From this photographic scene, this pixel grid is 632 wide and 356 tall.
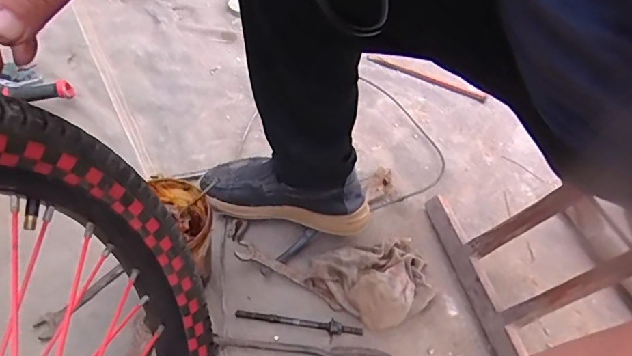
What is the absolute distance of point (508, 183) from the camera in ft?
2.69

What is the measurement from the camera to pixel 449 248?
682 millimetres

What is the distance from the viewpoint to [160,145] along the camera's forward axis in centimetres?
82.9

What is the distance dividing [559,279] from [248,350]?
0.46m

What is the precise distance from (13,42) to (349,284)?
0.50 metres

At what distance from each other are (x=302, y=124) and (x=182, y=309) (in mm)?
238

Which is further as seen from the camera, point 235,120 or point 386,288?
point 235,120

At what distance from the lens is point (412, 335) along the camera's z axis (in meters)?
0.61

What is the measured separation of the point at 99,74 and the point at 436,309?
0.86 m

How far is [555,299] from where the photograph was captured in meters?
0.57

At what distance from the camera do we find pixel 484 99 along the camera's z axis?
993 mm

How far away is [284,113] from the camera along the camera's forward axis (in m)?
0.52

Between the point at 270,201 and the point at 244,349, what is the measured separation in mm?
220

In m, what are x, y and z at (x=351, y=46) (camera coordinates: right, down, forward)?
(0.038, -0.144, 0.515)

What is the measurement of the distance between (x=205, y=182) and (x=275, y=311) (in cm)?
23.5

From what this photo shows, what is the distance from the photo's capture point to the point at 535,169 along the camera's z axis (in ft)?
2.78

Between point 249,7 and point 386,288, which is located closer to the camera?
point 249,7

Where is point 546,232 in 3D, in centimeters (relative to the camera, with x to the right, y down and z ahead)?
(35.6, 8.6, 74.5)

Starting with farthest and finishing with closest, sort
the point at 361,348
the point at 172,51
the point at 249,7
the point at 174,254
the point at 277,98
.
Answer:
1. the point at 172,51
2. the point at 361,348
3. the point at 277,98
4. the point at 249,7
5. the point at 174,254

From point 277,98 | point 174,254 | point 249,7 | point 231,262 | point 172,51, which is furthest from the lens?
point 172,51

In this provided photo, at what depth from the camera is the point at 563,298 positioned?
0.57 m

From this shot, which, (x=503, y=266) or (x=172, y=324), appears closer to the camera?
(x=172, y=324)

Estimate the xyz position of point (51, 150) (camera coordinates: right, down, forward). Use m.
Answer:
(-0.166, -0.017, 0.278)
